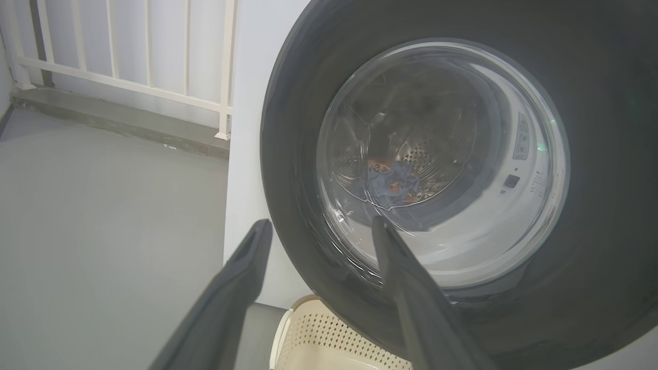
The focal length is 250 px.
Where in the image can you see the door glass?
(441, 164)

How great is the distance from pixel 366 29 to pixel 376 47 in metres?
0.028

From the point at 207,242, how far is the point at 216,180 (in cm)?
35.5

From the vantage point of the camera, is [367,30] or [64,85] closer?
[367,30]

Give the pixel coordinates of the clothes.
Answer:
(391, 183)

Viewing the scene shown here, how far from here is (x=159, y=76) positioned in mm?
1047

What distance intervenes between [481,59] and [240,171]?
408 mm

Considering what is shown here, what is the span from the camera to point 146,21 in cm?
94.4

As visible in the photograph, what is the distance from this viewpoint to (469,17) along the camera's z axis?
0.976ft

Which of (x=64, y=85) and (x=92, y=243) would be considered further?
(x=64, y=85)

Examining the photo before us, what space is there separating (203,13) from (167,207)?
0.735 meters

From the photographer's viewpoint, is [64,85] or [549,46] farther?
[64,85]

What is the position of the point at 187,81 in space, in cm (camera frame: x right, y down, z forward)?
(-60.6, -41.7, 105.4)

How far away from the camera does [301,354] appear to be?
1.642 ft

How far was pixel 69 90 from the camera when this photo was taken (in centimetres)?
115.9

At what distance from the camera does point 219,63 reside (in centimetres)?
100.7

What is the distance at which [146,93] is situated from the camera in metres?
1.095

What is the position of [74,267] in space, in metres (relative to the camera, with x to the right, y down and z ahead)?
(-0.597, 0.209, 0.553)

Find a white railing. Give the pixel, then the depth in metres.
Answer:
(151, 90), 1.074 metres

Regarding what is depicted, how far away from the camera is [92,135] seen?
1106mm
